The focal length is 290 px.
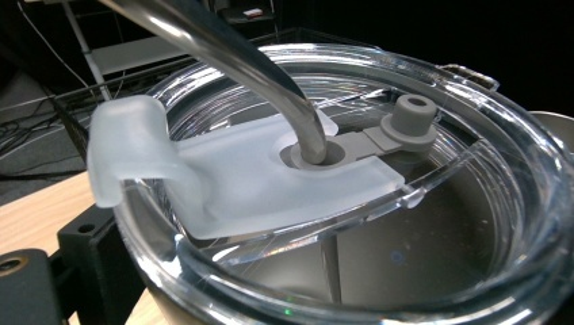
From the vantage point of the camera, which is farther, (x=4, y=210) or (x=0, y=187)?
(x=0, y=187)

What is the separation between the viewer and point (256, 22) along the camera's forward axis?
85.46 inches

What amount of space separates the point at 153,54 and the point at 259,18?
0.80 meters

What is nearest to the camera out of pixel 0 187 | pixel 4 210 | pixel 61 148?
pixel 4 210

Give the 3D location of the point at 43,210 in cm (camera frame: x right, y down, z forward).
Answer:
(-32.2, 6.3, 38.5)

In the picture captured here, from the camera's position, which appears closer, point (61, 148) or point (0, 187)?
point (0, 187)

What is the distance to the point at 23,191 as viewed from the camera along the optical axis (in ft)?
4.45

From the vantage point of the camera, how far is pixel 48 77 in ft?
5.83

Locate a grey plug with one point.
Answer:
(412, 114)

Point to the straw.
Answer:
(271, 75)

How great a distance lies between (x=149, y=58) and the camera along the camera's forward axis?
1915mm

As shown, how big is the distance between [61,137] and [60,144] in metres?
0.07

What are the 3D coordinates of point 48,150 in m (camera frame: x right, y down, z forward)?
(-1.318, -0.065, 1.606)

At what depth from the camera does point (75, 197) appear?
0.40m

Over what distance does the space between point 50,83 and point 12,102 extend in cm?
31.0

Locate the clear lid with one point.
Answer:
[475,203]

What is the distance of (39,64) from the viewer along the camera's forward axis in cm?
170.2

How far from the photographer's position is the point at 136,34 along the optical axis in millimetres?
1816

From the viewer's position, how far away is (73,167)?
1489mm
